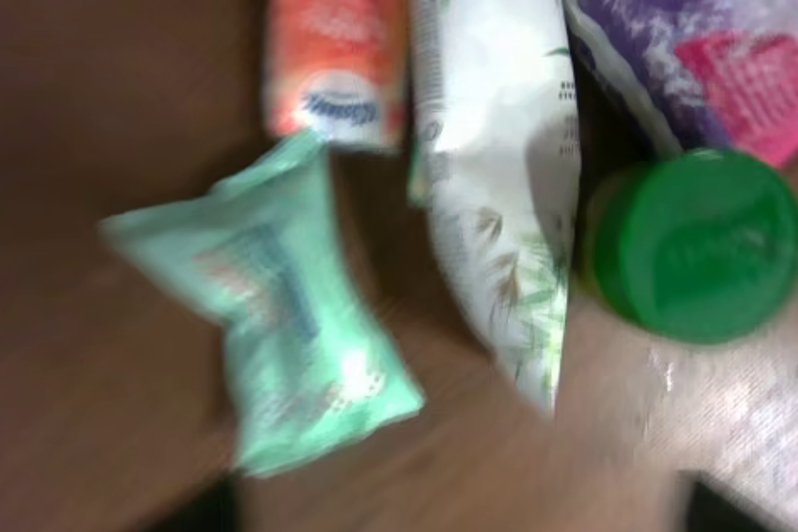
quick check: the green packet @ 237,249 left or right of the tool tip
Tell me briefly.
Easy: left.
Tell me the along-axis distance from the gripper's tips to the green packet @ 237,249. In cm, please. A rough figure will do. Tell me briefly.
Around 13 cm forward.
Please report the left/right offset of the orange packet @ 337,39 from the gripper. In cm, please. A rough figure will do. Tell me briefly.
It comes to 5 cm left.
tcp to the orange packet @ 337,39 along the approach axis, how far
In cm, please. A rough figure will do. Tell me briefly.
The orange packet @ 337,39 is 16 cm ahead.
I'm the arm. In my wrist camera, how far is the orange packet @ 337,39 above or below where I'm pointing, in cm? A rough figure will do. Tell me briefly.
Should be 8 cm up.
